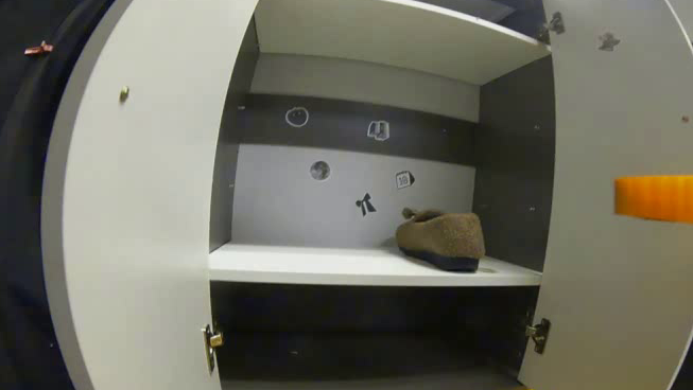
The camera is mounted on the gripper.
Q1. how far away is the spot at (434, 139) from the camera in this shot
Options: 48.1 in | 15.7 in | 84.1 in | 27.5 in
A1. 27.5 in

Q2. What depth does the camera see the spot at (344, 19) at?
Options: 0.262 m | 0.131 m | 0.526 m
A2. 0.526 m

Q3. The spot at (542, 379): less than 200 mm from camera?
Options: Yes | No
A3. No

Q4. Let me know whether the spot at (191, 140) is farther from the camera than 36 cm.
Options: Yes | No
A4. No

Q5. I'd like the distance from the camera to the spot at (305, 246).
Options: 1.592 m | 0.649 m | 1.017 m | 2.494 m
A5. 0.649 m

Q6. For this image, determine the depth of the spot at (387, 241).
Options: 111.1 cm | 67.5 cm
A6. 67.5 cm

